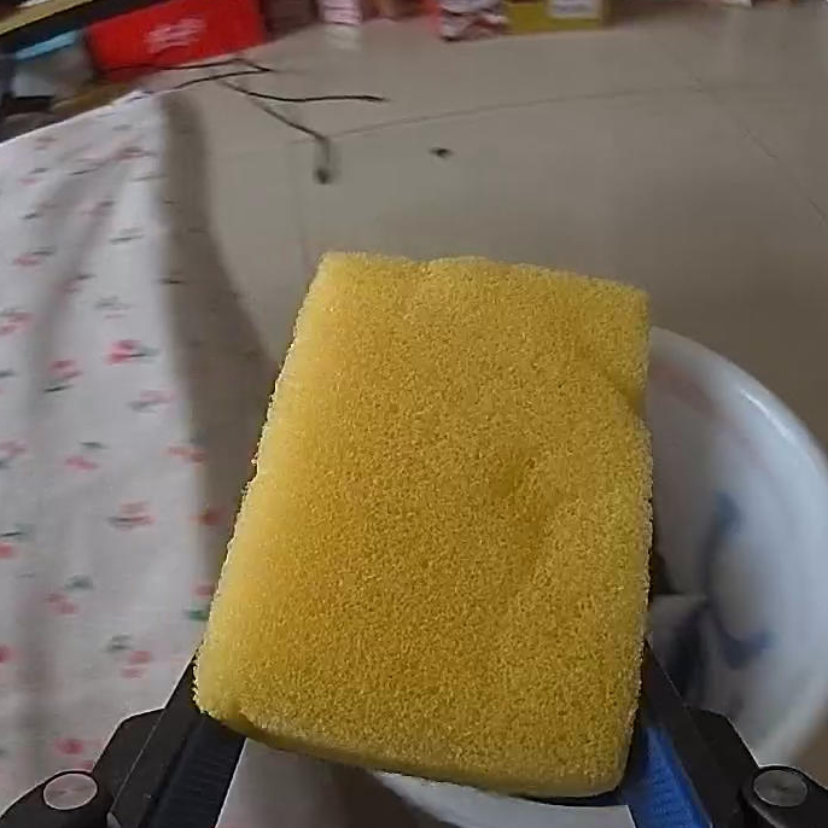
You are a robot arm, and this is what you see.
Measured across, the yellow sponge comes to 0.057 metres.
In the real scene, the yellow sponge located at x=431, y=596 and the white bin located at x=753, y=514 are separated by 0.215 metres, point to point.
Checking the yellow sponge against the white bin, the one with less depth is the yellow sponge.
